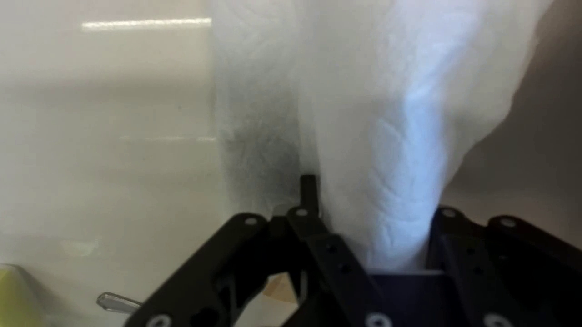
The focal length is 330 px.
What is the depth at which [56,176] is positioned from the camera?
0.662 feet

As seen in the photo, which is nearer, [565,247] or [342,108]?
[565,247]

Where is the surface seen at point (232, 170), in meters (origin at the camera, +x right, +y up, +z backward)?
(-0.033, -0.003, -0.185)

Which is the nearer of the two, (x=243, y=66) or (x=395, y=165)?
(x=395, y=165)

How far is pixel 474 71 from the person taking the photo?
0.134 metres

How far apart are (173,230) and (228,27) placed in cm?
13.1

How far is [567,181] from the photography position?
0.542ft

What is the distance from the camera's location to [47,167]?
19.9cm

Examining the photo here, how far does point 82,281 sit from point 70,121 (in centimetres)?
13.7

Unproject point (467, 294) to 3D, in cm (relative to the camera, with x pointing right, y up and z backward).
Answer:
(4.0, -3.0, -7.6)

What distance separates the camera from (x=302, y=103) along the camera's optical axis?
0.523 ft

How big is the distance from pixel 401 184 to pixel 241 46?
0.091 metres

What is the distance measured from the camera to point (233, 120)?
169mm

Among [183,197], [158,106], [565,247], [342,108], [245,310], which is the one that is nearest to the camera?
[565,247]

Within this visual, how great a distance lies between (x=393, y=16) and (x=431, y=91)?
3.1 centimetres

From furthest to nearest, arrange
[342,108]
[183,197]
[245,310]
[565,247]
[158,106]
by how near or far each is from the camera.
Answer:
[245,310] > [183,197] > [158,106] > [342,108] > [565,247]

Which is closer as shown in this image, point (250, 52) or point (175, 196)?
point (250, 52)

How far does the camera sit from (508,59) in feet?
0.447

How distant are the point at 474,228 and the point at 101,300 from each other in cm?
26.7

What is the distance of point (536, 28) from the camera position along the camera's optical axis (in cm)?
13.3

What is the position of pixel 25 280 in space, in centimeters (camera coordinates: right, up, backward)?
(-20.5, -8.9, -25.6)

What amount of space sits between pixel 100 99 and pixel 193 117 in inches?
1.91

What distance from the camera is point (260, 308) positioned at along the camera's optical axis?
9.41 inches
